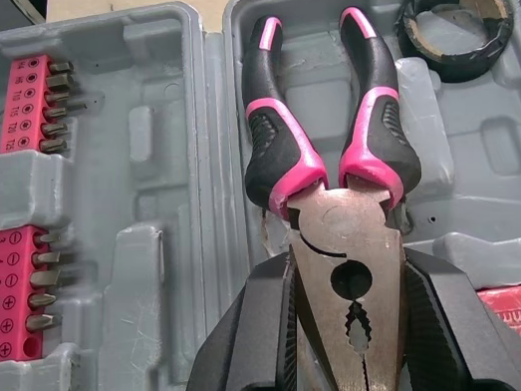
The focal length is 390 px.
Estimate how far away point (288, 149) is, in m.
0.106
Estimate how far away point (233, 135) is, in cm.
14.8
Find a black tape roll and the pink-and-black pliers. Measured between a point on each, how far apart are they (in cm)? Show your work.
Black tape roll: pixel (455, 67), depth ≈ 15.0 cm
Pink-and-black pliers: pixel (344, 248), depth ≈ 9.0 cm
Difference in the image plane ≈ 8.2 cm
Depth difference = 15.0 - 9.0 = 6.0 cm
Distance = √(difference in the image plane² + depth difference²) = √(8.2² + 6.0²) = 10.2 cm
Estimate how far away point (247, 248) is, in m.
0.135
